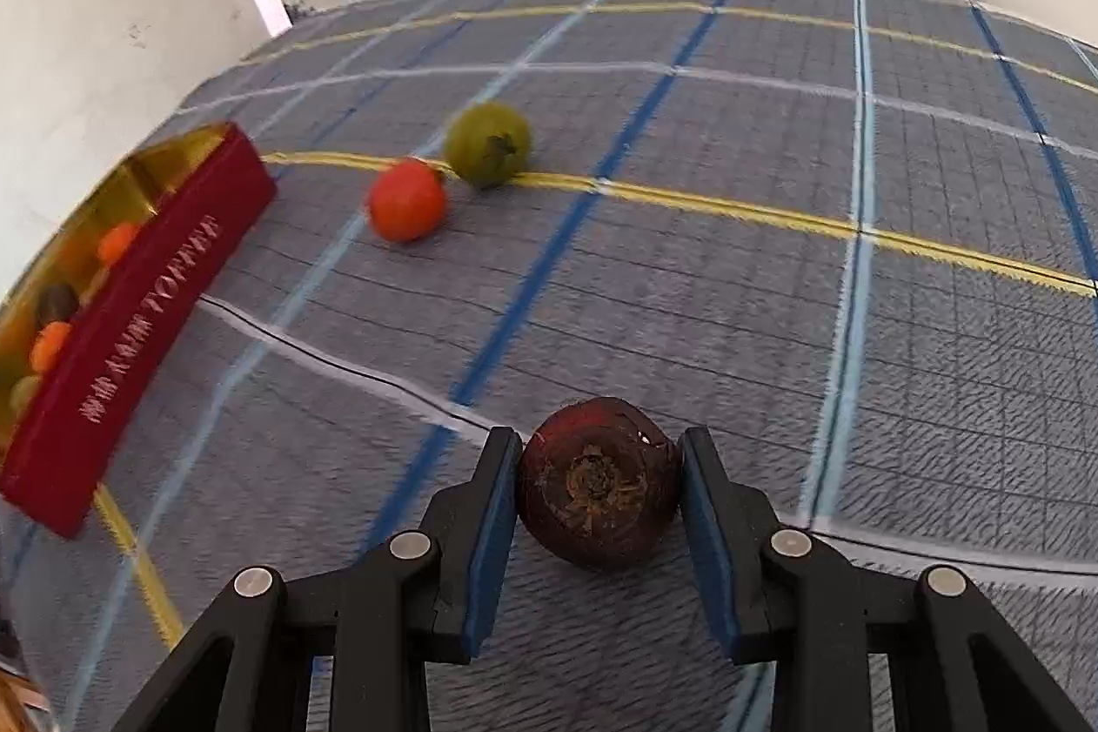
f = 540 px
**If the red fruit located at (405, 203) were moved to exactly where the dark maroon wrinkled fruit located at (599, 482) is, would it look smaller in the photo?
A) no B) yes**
A) no

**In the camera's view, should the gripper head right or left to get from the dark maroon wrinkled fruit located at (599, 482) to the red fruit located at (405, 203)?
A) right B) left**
B) left

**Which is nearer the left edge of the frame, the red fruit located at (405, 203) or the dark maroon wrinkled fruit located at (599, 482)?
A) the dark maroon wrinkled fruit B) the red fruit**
B) the red fruit

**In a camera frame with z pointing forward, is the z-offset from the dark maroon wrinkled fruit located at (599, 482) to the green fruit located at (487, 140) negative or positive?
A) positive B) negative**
A) positive

